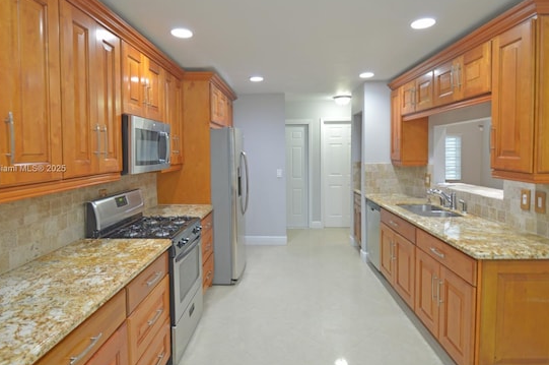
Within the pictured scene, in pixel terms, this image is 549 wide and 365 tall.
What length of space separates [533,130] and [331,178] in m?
4.43

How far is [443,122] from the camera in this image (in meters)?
3.70

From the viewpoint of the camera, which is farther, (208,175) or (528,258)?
(208,175)

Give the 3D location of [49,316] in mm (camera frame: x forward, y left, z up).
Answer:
(1189, 836, -496)

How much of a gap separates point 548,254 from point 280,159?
3612 mm

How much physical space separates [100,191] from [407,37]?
2779 millimetres

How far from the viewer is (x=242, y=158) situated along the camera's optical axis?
3.86 m

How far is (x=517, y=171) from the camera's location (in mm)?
2142

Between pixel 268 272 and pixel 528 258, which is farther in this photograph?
pixel 268 272

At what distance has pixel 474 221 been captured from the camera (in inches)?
111

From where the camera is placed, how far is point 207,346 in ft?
8.52

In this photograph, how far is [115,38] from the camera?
2.11m

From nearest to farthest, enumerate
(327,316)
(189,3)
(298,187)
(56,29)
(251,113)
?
(56,29) → (189,3) → (327,316) → (251,113) → (298,187)

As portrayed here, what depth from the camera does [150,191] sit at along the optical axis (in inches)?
137

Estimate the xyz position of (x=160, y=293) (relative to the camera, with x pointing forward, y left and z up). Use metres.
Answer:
(2.09, 0.74, -0.71)

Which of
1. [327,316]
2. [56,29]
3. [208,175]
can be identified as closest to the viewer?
[56,29]

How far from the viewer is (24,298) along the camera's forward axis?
1.33m

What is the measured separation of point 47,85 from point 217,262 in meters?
2.66

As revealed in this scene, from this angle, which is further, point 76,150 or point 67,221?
point 67,221

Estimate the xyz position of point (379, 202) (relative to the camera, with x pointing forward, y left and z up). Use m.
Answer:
(3.81, -1.20, -0.23)

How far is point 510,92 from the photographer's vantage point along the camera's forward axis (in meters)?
2.17

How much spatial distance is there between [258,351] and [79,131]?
2009mm

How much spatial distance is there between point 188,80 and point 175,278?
7.40ft
